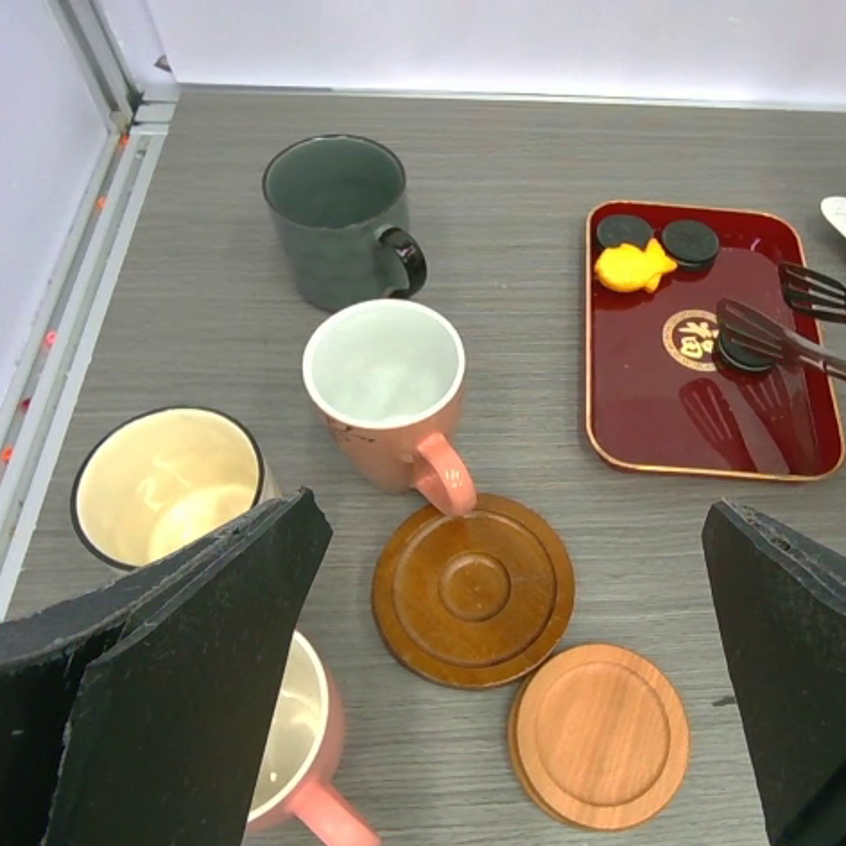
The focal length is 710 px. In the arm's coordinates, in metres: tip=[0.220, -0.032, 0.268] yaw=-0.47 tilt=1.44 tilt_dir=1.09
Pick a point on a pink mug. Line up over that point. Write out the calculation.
Pink mug: pixel (384, 362)
Going straight down, the gripper lands at: (488, 730)
Gap right in the image ≈ -0.065 m
Gap up in the image ≈ 0.188 m
Image right, in the arm's axes = (cos(yaw), sin(yaw)) = (cos(-0.47), sin(-0.47)) = (0.892, -0.453)
Image up, in the arm's axes = (-sin(yaw), cos(yaw)) = (0.453, 0.892)
Move = gap right × image right + gap up × image up = -0.065 × (0.892, -0.453) + 0.188 × (0.453, 0.892) = (0.027, 0.197) m
Target = tip + move = (0.220, -0.032) + (0.027, 0.197) = (0.247, 0.165) m
Distance to move = √(0.027² + 0.197²) = 0.199 m
Lined up already (within 0.02 m)? 0.199 ≥ 0.02, so no
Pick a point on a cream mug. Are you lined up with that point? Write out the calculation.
Cream mug: pixel (180, 470)
Going straight down, the gripper lands at: (488, 730)
Gap right in the image ≈ -0.169 m
Gap up in the image ≈ 0.121 m
Image right, in the arm's axes = (cos(yaw), sin(yaw)) = (cos(-0.47), sin(-0.47)) = (0.892, -0.453)
Image up, in the arm's axes = (-sin(yaw), cos(yaw)) = (0.453, 0.892)
Move = gap right × image right + gap up × image up = -0.169 × (0.892, -0.453) + 0.121 × (0.453, 0.892) = (-0.096, 0.184) m
Target = tip + move = (0.220, -0.032) + (-0.096, 0.184) = (0.124, 0.152) m
Distance to move = √((-0.096)² + 0.184²) = 0.208 m
Lined up (within 0.02 m)? 0.208 ≥ 0.02, so no
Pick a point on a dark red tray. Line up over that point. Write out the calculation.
Dark red tray: pixel (665, 411)
Going straight down, the gripper lands at: (488, 730)
Gap right in the image ≈ 0.114 m
Gap up in the image ≈ 0.199 m
Image right, in the arm's axes = (cos(yaw), sin(yaw)) = (cos(-0.47), sin(-0.47)) = (0.892, -0.453)
Image up, in the arm's axes = (-sin(yaw), cos(yaw)) = (0.453, 0.892)
Move = gap right × image right + gap up × image up = 0.114 × (0.892, -0.453) + 0.199 × (0.453, 0.892) = (0.192, 0.126) m
Target = tip + move = (0.220, -0.032) + (0.192, 0.126) = (0.412, 0.094) m
Distance to move = √(0.192² + 0.126²) = 0.230 m
Lined up already (within 0.02 m)? 0.230 ≥ 0.02, so no
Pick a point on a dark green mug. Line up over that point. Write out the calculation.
Dark green mug: pixel (332, 187)
Going straight down, the gripper lands at: (488, 730)
Gap right in the image ≈ -0.116 m
Gap up in the image ≈ 0.341 m
Image right, in the arm's axes = (cos(yaw), sin(yaw)) = (cos(-0.47), sin(-0.47)) = (0.892, -0.453)
Image up, in the arm's axes = (-sin(yaw), cos(yaw)) = (0.453, 0.892)
Move = gap right × image right + gap up × image up = -0.116 × (0.892, -0.453) + 0.341 × (0.453, 0.892) = (0.051, 0.357) m
Target = tip + move = (0.220, -0.032) + (0.051, 0.357) = (0.271, 0.325) m
Distance to move = √(0.051² + 0.357²) = 0.361 m
Lined up already (within 0.02 m)? 0.361 ≥ 0.02, so no
